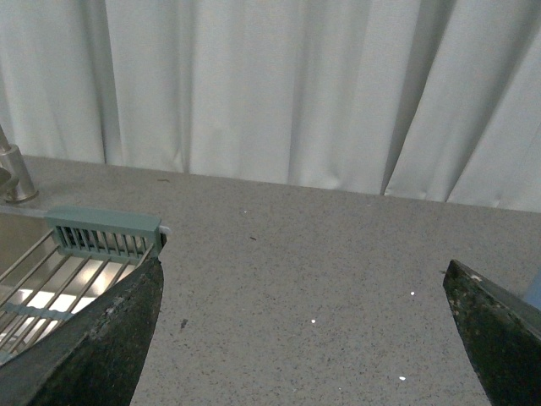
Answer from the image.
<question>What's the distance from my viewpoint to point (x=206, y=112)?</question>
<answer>It's roughly 62.8 centimeters from the lens.</answer>
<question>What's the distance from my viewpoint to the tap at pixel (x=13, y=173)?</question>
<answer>It's roughly 56.7 centimeters from the lens.</answer>
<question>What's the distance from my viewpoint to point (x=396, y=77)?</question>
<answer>It's roughly 54.3 centimeters from the lens.</answer>
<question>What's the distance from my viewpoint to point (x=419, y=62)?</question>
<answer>It's roughly 54.4 centimeters from the lens.</answer>
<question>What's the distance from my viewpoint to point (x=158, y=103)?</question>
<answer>It's roughly 62.9 centimeters from the lens.</answer>
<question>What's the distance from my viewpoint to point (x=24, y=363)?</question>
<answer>It's roughly 6.1 centimeters from the lens.</answer>
